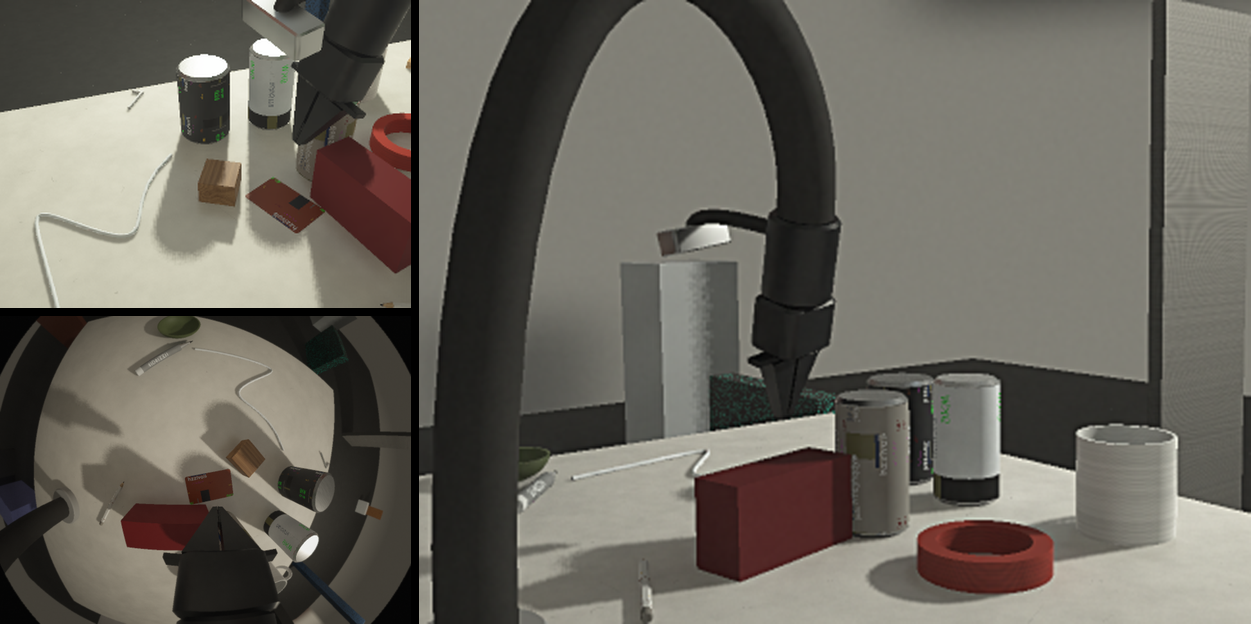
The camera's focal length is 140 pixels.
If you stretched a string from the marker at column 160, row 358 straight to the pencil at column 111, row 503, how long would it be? 30.0 centimeters
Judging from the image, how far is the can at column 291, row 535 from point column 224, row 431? 22.9 centimeters
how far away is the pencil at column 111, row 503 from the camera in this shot 22.9 centimeters
